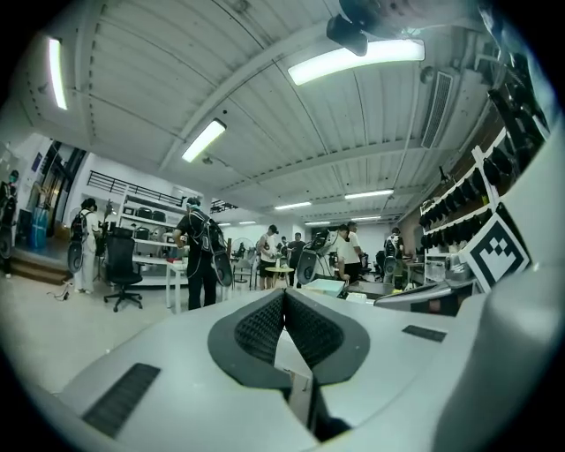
As far as I can tell, the point at (208,154) is 7.6 ft from the camera.
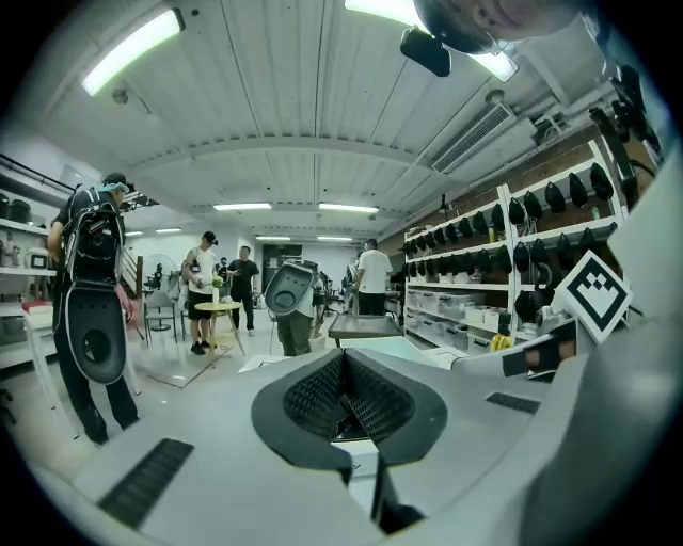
As far as I can tell, the point at (353,242) is 18.6 ft from the camera.
